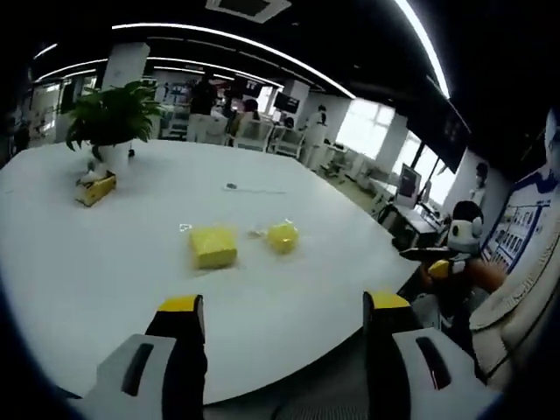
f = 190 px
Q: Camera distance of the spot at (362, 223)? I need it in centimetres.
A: roughly 81.5cm
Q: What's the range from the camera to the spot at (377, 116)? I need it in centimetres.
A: roughly 453.0cm
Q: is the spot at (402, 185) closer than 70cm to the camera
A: nope
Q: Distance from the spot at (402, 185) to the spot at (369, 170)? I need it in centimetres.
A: roughly 424.4cm
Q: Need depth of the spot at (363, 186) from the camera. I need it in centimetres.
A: roughly 480.5cm
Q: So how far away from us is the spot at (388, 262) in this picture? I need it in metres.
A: roughly 0.600m
